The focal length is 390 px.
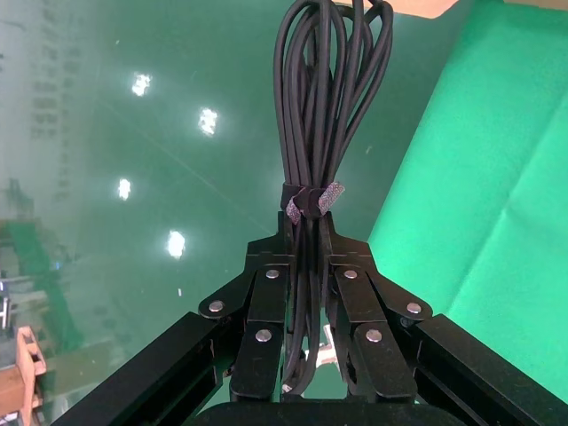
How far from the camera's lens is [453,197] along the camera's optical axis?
0.40 meters

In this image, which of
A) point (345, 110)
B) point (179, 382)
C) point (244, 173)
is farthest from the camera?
point (244, 173)

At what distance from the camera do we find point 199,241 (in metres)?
0.72

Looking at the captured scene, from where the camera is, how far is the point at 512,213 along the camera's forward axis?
36.5 centimetres

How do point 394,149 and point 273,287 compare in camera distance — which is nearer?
point 273,287

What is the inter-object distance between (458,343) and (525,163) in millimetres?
326

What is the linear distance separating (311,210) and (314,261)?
0.83 inches

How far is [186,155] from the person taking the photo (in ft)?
2.35

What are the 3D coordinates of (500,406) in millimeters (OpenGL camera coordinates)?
(45, -40, -79)

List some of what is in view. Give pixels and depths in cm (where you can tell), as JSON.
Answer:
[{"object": "strap", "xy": [313, 201], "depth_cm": 15.2}, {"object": "coiled data cable", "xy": [323, 106]}]

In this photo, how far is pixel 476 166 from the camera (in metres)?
0.38

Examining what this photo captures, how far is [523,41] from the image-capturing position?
344 mm

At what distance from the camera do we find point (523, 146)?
0.35 metres

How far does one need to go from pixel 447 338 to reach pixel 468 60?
0.36 meters

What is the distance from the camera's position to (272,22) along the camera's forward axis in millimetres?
538

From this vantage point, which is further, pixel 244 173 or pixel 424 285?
pixel 244 173

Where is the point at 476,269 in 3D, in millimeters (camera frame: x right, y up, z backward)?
(196, -58, -392)

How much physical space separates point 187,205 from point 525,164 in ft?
1.82
